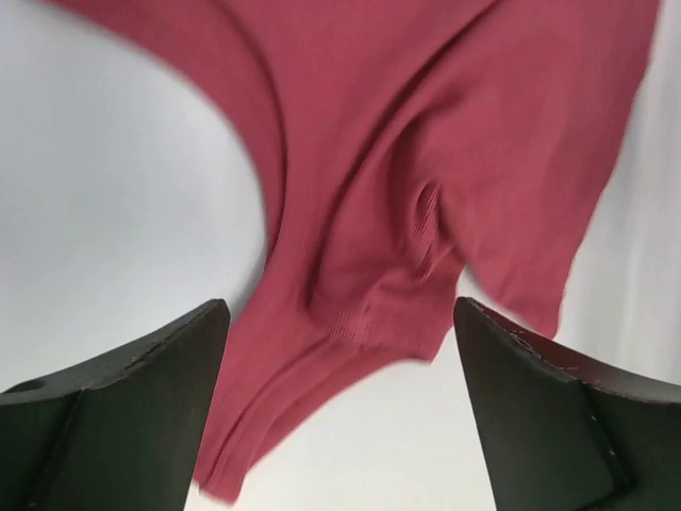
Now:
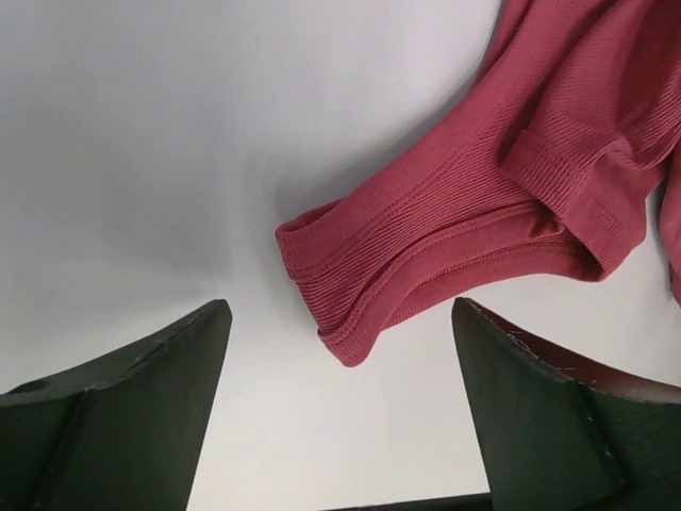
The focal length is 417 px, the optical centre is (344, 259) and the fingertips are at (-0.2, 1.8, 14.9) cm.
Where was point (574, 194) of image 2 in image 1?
[359, 328]
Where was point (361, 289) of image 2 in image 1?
[221, 445]
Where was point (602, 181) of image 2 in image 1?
[398, 296]
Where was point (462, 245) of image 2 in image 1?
[301, 378]
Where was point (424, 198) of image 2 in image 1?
[258, 354]
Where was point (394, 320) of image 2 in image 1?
[257, 457]
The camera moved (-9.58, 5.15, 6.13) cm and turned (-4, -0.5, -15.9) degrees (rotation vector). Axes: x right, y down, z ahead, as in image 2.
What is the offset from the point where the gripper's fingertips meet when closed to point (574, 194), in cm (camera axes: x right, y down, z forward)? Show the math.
Match in image 1: (359, 328)
Lens distortion: small
With the camera's turn undone = (359, 328) rotated by (4, 0.5, 15.9) degrees = (347, 301)
Disparity in x = 347 - 574 = -227 px
Pixels from centre = 347 - 344 = 3 px
Depth = (focal length * move right - pixels from centre * move ahead) / disparity = (417 * (-9.58) - 3 * 6.13) / (-227) = (-3994.86 - 18.39) / (-227) = -4013.25 / (-227) = 17.7 cm
Right of the camera = (x - centre x) * depth / focal length = (574 - 344) * 17.7 / 417 = 9.8 cm
Down from the camera = (y - centre y) * depth / focal length = (194 - 259) * 17.7 / 417 = -2.8 cm
Offset = (right, down, depth) - fingertips = (9.8, -2.8, 17.7) - (-0.2, 1.8, 14.9) = (10.0, -4.6, 2.8) cm
Would the fingertips close on that exact spot? no
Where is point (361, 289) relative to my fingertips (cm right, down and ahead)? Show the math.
Match in image 1: (221, 445)
Lens distortion: small
With the camera's turn undone = (221, 445) rotated by (4, 0.5, 15.9) degrees = (187, 372)
Disparity in x = 187 - 361 = -174 px
Pixels from centre = 187 - 344 = -157 px
Depth = (focal length * move right - pixels from centre * move ahead) / disparity = (417 * (-9.58) - (-157) * 6.13) / (-174) = (-3994.86 - (-962.41)) / (-174) = -3032.45 / (-174) = 17.4 cm
Right of the camera = (x - centre x) * depth / focal length = (361 - 344) * 17.4 / 417 = 0.7 cm
Down from the camera = (y - centre y) * depth / focal length = (289 - 259) * 17.4 / 417 = 1.3 cm
Offset = (right, down, depth) - fingertips = (0.7, 1.3, 17.4) - (-0.2, 1.8, 14.9) = (0.9, -0.5, 2.5) cm
Would the fingertips close on that exact spot? no
